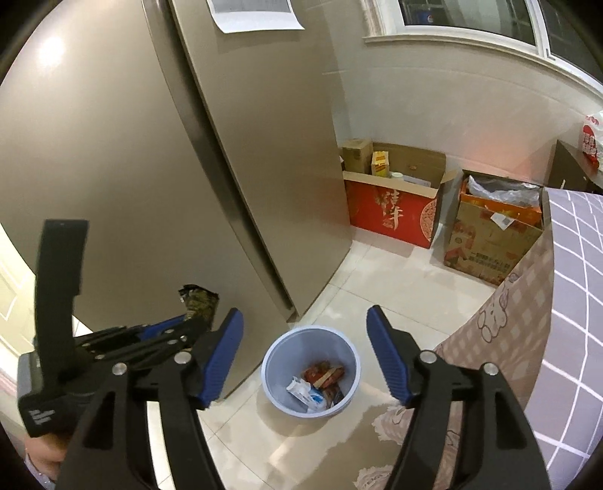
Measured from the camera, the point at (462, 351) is 23.3 cm away.
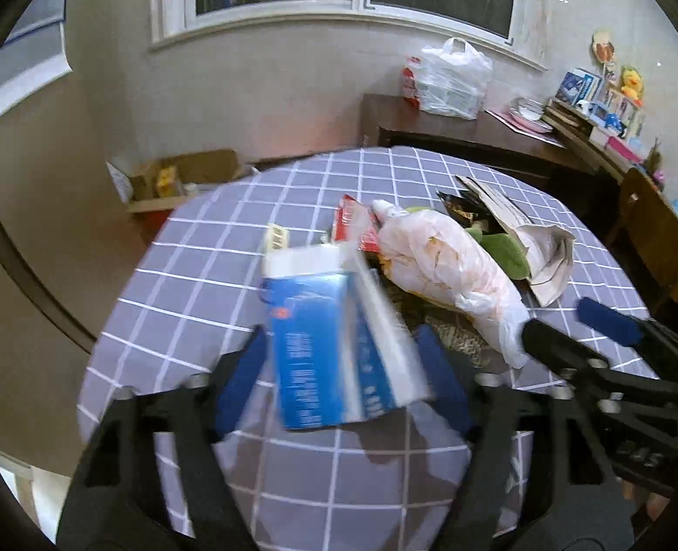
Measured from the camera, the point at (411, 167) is 31.9 cm away.
